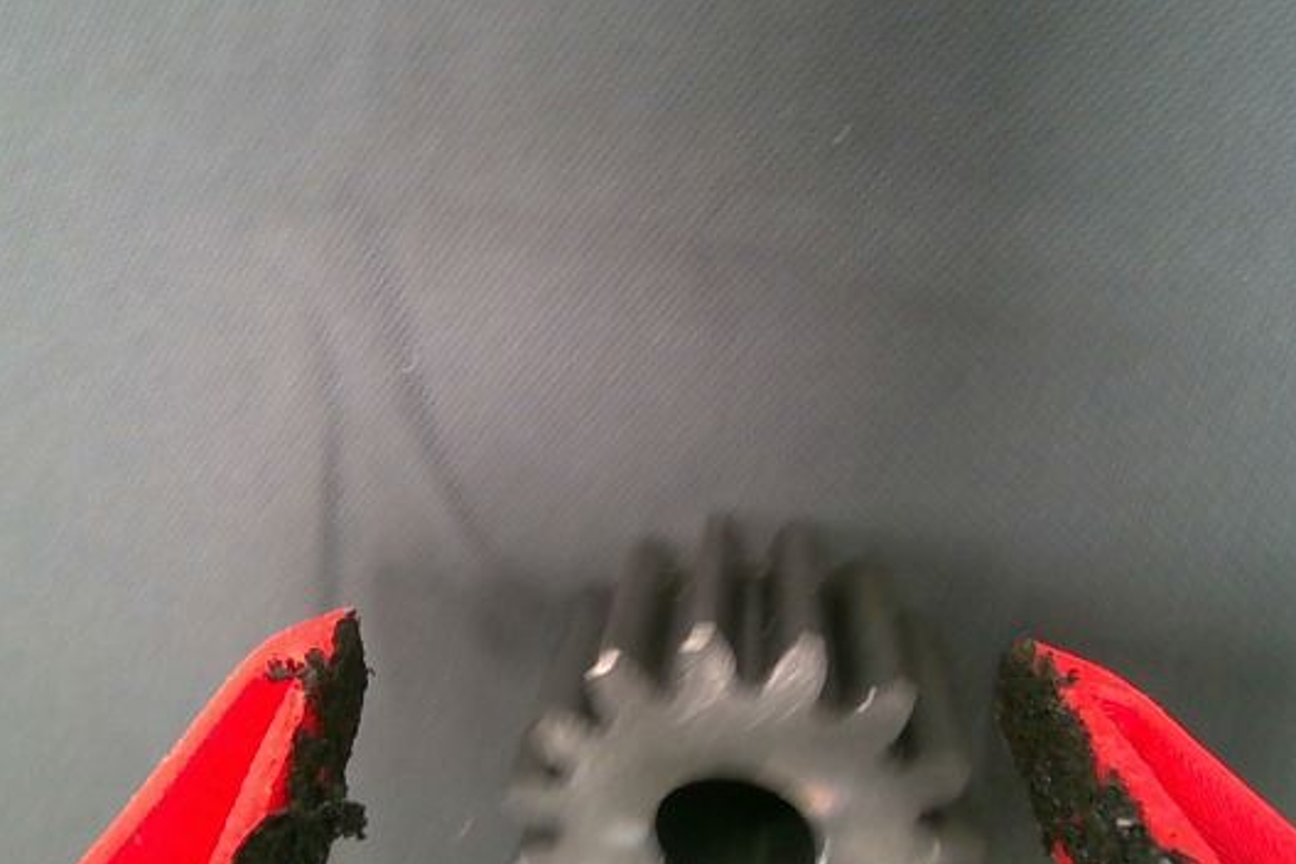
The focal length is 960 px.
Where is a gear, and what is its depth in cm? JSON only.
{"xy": [735, 791], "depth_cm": 9.1}
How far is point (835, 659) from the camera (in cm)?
8.7
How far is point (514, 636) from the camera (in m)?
0.11
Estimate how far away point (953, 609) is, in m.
0.10
